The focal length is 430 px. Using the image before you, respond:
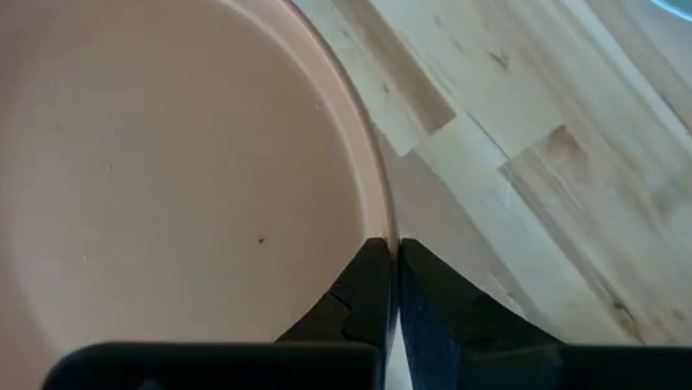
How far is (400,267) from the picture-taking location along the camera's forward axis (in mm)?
93

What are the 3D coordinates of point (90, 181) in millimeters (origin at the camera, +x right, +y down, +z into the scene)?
(-84, -4, 142)

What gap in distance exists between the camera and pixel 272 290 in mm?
129

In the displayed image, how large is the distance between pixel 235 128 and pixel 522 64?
0.596 ft

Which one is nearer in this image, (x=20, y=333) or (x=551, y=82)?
(x=20, y=333)

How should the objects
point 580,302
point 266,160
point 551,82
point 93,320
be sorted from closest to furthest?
point 266,160 < point 93,320 < point 551,82 < point 580,302

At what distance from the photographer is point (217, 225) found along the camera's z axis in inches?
5.20

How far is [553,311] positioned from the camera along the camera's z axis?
0.872ft

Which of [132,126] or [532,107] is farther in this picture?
[532,107]

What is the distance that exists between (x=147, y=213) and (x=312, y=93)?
67 millimetres

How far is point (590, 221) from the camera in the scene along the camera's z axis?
0.24m

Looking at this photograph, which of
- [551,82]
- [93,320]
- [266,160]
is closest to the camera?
[266,160]

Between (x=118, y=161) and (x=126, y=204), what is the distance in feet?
0.05

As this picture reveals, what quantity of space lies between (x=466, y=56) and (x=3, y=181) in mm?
228

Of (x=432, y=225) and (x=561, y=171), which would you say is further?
(x=432, y=225)

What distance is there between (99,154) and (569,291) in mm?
259

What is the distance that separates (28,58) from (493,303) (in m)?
0.16

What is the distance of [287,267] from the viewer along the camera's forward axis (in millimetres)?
127

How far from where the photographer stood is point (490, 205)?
10.41 inches

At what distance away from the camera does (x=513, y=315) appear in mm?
67

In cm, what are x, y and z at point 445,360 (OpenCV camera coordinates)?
(1.6, 2.6, 6.7)

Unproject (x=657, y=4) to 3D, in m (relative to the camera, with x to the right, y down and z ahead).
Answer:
(0.145, -0.088, 0.190)

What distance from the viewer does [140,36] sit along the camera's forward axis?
0.434ft
